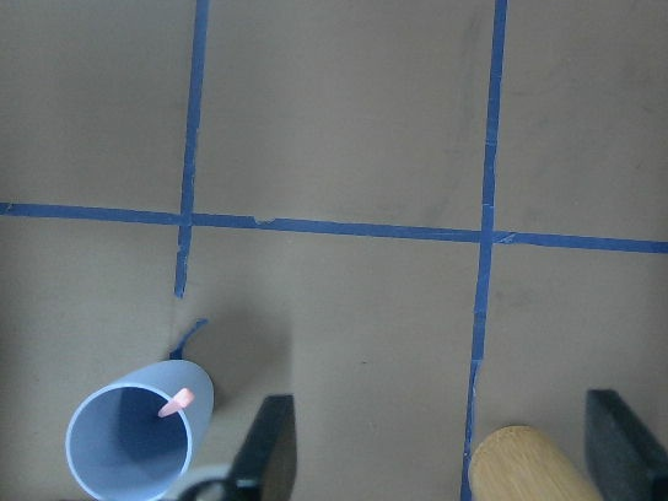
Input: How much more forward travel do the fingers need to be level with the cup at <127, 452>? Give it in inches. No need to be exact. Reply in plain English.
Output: The cup at <127, 452> lies ahead of the gripper tips, along the gripper axis, by 9 inches.
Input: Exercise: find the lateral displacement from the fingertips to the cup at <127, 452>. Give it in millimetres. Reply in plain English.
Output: Lining my fingers up with the cup at <127, 452> takes a sideways move of 204 millimetres to the left.
